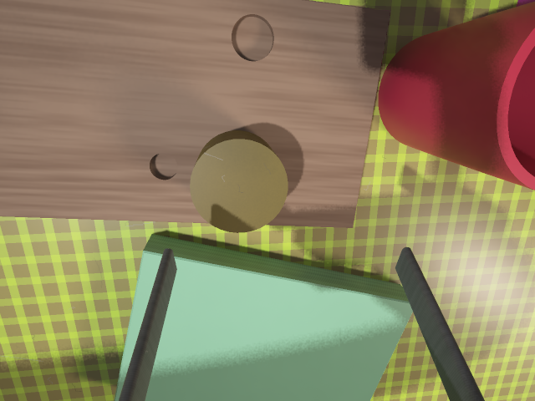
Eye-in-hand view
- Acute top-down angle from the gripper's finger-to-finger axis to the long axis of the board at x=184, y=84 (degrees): 4
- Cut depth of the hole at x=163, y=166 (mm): 5
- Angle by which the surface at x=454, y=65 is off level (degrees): 89
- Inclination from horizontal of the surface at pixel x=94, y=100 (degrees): 0
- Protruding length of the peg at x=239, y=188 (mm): 30
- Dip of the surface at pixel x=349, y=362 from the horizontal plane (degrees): 0
